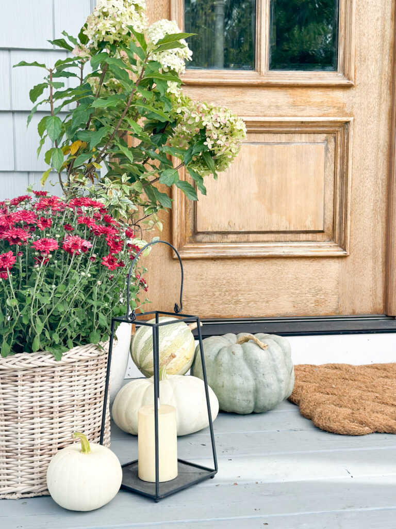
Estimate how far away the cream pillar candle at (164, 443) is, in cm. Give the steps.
Endpoints: (160, 404), (159, 482)
True span ≈ 17.0 cm
Apparent span = sqrt((160 - 159)^2 + (482 - 404)^2) = 78 px
Focal length ≈ 520 px
Depth = focal length * true span / apparent span = 520 * 17.0 / 78 = 113.3 cm
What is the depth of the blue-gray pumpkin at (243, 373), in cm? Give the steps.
Endpoints: (205, 371), (294, 371)
True span ≈ 26.9 cm
Apparent span = 294 - 205 = 89 px
Depth = focal length * true span / apparent span = 520 * 26.9 / 89 = 157.2 cm
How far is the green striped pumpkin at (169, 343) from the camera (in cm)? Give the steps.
Endpoints: (130, 347), (195, 347)
True span ≈ 20.4 cm
Apparent span = 195 - 130 = 65 px
Depth = focal length * true span / apparent span = 520 * 20.4 / 65 = 163.2 cm
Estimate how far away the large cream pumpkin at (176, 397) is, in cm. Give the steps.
Endpoints: (112, 405), (219, 408)
True span ≈ 29.2 cm
Apparent span = sqrt((219 - 112)^2 + (408 - 405)^2) = 107 px
Depth = focal length * true span / apparent span = 520 * 29.2 / 107 = 141.9 cm
